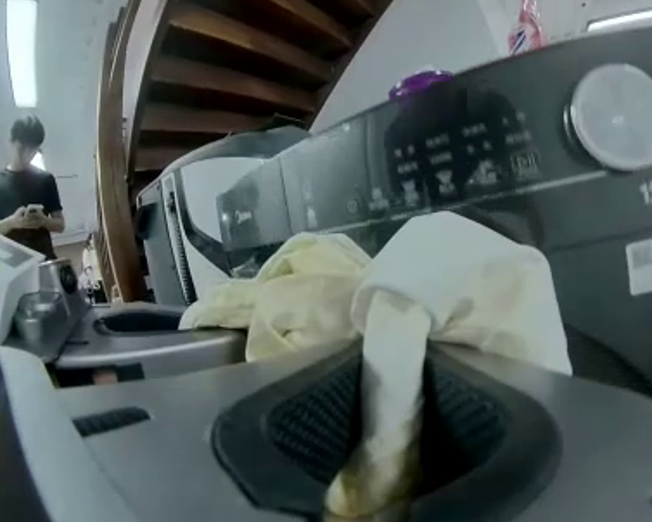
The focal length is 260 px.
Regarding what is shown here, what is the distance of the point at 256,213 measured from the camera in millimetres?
313

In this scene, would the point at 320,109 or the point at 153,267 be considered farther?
the point at 320,109

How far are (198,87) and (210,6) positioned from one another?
417 mm

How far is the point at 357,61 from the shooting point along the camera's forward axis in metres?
1.499

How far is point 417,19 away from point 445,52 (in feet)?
1.037

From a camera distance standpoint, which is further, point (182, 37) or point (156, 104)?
point (156, 104)

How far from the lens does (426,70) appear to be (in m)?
1.260

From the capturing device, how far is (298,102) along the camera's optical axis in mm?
1676

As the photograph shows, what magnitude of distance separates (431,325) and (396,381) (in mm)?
26

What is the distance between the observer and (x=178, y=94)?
122.1 cm

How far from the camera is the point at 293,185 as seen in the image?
25.0 centimetres

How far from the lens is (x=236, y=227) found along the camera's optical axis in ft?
1.192

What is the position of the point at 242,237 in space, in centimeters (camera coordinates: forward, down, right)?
(35.5, -3.0, -11.2)

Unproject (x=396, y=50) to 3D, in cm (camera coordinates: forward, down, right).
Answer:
(131.8, -136.9, 40.7)

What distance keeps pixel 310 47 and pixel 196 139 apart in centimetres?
95.7

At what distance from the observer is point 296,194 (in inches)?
9.77

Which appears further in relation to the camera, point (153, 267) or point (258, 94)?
point (258, 94)
